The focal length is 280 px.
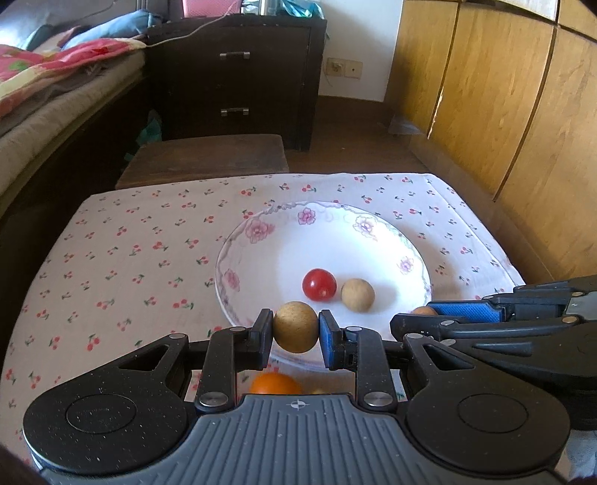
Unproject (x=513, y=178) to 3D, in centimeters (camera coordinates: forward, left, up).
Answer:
(58.1, -59.4, 20.3)

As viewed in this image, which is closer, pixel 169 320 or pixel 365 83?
pixel 169 320

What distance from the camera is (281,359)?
0.17m

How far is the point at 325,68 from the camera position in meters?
1.07

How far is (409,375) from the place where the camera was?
84 millimetres

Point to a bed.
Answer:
(47,108)

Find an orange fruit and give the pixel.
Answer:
(275, 383)

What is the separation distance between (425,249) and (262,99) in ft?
2.46

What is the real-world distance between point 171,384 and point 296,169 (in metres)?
0.87

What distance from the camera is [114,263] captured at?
24.8cm

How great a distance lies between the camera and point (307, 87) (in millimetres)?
797

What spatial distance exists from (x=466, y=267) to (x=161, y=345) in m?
0.31

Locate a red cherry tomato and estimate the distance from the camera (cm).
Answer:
[319, 284], 22.3 cm

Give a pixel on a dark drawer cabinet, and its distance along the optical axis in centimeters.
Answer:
[235,82], 74.1 centimeters

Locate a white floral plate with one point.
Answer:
(261, 257)

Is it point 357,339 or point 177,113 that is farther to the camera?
point 177,113

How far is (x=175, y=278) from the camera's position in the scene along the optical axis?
0.25 metres

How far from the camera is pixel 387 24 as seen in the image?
0.91m

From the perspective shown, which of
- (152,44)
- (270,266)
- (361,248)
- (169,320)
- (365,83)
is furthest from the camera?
(365,83)

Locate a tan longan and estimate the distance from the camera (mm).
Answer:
(357, 295), 218 mm

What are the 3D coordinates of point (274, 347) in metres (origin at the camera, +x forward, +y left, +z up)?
(0.179, 0.016, -0.063)

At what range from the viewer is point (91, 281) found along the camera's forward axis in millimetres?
227

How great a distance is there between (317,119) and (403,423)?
1.33 m
